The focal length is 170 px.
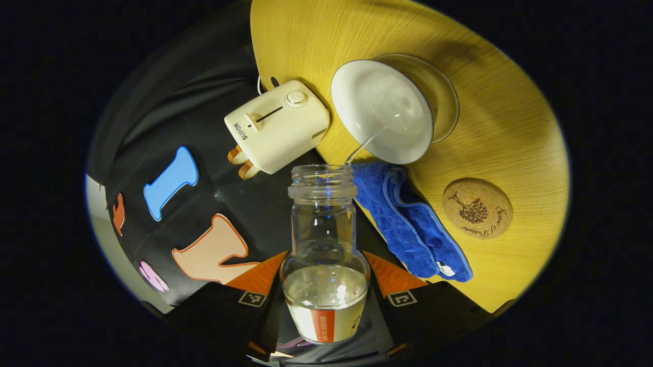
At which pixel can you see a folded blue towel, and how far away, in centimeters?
[407, 224], 26.1 centimeters

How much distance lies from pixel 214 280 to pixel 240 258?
0.158 metres

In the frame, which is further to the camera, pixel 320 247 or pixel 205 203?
pixel 205 203

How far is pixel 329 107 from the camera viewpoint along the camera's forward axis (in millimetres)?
275

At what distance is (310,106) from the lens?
260 millimetres

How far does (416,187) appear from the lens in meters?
0.229

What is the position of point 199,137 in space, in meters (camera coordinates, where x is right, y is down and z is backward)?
(-0.390, -0.169, -0.369)

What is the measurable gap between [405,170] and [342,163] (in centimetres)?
19.8

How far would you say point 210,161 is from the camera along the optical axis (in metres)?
0.391

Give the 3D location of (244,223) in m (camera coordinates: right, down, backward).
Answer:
(-0.225, 0.114, -0.396)

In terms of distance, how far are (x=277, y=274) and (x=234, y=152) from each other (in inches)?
12.38

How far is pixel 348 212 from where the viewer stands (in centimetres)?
9.2

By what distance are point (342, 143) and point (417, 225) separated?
24.1cm

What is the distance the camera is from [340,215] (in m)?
0.090

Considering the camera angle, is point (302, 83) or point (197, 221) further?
point (197, 221)

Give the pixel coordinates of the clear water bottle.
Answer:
(324, 224)

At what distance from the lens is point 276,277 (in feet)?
0.297

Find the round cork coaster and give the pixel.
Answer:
[477, 208]

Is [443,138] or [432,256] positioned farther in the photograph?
[432,256]

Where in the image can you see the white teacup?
(381, 111)

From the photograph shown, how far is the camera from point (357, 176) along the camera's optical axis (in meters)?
0.271
